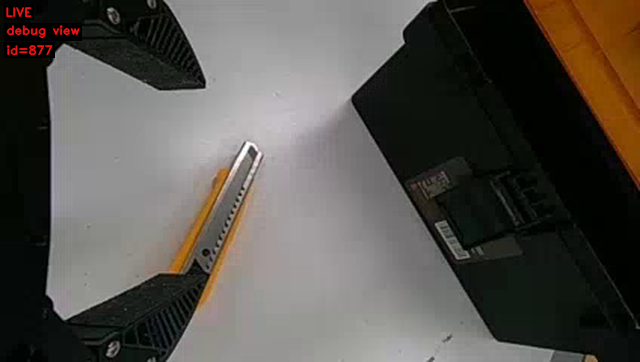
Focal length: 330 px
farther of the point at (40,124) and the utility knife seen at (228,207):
utility knife seen at (228,207)
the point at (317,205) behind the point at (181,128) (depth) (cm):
4
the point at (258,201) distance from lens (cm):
28
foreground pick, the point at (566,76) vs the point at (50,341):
point at (50,341)
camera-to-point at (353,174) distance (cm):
35
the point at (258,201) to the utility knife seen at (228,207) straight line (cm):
3
